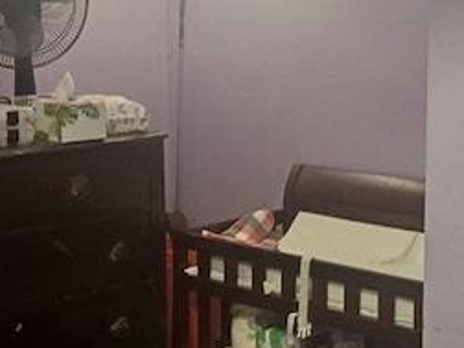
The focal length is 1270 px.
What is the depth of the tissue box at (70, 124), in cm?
294.7
